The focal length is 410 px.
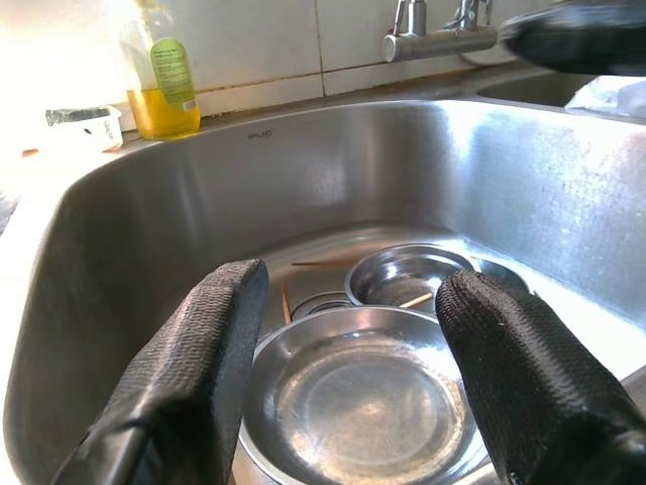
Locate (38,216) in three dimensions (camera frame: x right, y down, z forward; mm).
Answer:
(-196, -17, 274)

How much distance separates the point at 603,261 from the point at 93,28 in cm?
57.1

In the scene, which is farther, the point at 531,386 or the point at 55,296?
the point at 55,296

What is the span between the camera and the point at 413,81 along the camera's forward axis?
0.627 metres

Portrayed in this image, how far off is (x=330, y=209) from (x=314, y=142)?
94mm

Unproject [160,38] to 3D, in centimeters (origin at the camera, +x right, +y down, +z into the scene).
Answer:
(-17.3, -20.7, 41.6)

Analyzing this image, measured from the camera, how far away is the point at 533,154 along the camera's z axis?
425mm

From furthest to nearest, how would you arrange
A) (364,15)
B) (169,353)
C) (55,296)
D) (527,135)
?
(364,15), (527,135), (55,296), (169,353)

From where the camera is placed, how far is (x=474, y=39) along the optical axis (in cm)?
52.7

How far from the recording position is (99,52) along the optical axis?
0.447 meters

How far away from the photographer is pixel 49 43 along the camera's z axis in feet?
1.397

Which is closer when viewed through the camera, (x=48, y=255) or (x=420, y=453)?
(x=48, y=255)

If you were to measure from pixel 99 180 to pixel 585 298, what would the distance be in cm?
48.1

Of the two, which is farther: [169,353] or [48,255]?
[48,255]

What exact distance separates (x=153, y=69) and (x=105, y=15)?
92 mm

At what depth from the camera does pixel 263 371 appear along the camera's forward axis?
0.314 metres

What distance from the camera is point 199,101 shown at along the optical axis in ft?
1.676

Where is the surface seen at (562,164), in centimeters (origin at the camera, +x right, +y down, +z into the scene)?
(22.7, -7.6, 40.0)

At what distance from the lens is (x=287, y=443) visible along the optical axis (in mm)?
276

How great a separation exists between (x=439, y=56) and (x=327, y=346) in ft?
1.280

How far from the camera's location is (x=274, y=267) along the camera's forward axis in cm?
53.8

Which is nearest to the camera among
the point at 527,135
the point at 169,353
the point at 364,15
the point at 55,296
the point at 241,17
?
the point at 169,353
